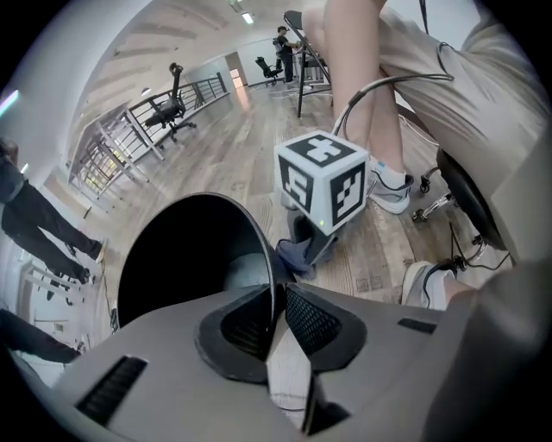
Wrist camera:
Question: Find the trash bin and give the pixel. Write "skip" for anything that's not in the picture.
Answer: 185,260

